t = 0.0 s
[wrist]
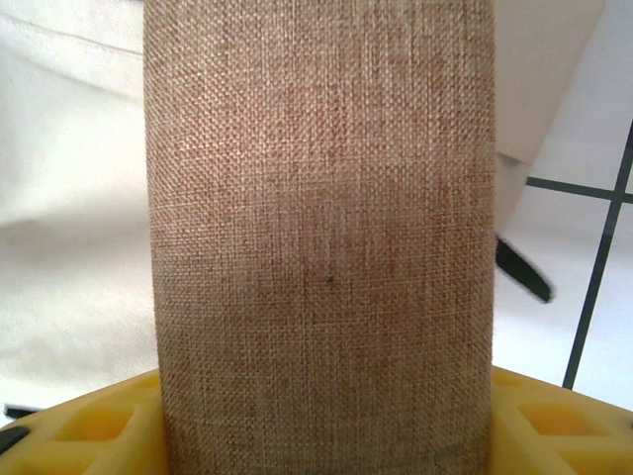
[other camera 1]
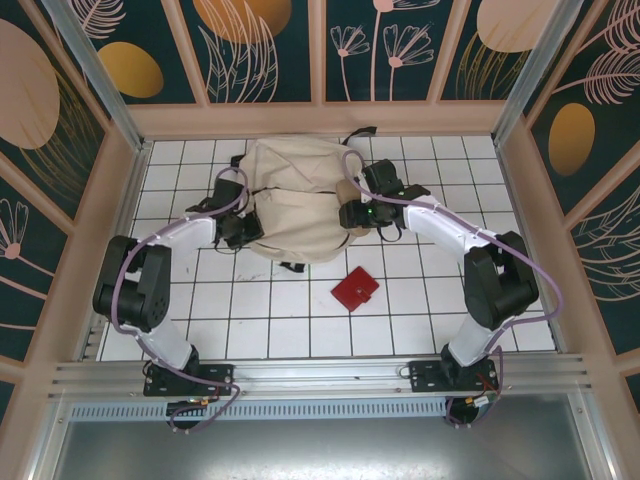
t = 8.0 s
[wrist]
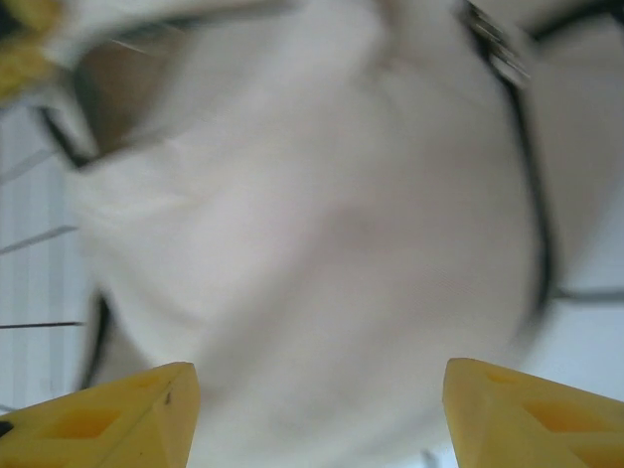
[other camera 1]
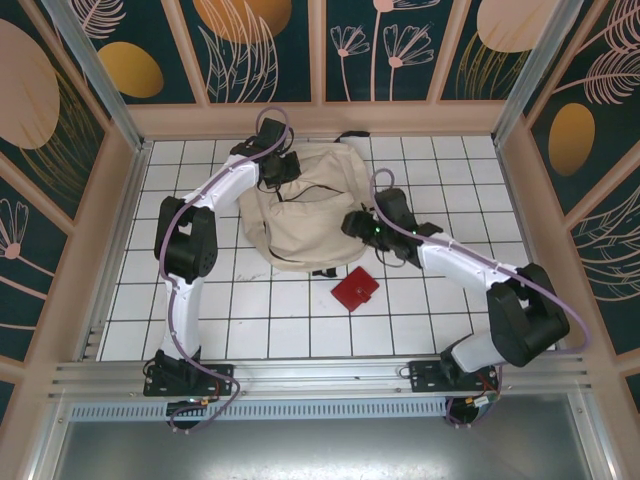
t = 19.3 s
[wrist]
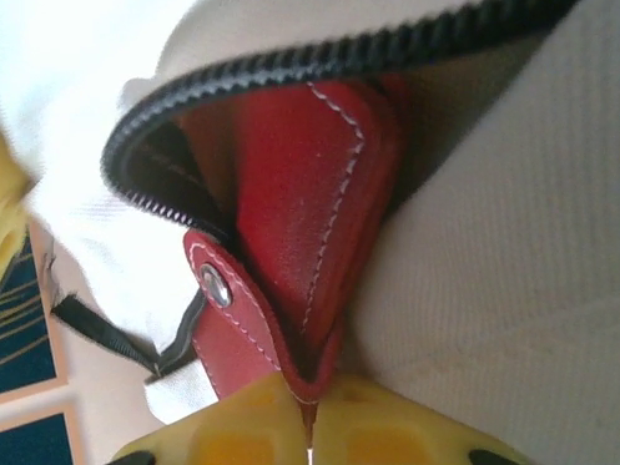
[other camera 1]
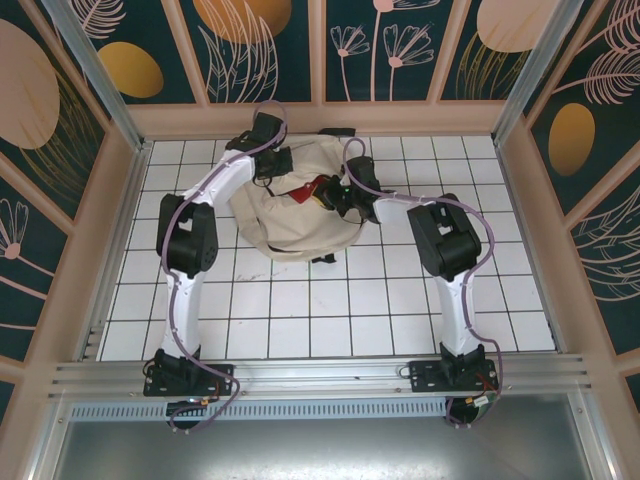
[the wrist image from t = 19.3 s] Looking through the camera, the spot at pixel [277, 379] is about 86 mm away.
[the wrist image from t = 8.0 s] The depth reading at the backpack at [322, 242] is 194 mm.
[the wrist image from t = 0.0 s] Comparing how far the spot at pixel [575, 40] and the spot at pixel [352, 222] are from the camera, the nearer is the spot at pixel [352, 222].
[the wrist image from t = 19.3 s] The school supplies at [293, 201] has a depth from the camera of 69 mm.
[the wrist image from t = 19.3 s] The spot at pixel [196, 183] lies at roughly 87 mm from the camera.
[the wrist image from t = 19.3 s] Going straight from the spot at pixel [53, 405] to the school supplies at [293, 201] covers 646 mm.
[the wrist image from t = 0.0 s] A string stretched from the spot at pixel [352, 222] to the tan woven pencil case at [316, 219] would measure 6 mm.
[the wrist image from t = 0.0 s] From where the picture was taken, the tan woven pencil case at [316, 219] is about 61 mm away.
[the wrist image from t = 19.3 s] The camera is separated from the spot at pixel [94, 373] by 614 mm.
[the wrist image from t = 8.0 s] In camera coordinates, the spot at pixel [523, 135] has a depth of 155 mm.
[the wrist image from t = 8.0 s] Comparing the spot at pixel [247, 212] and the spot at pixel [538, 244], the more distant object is the spot at pixel [247, 212].
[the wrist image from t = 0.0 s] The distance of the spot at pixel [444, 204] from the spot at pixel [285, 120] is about 28 mm.
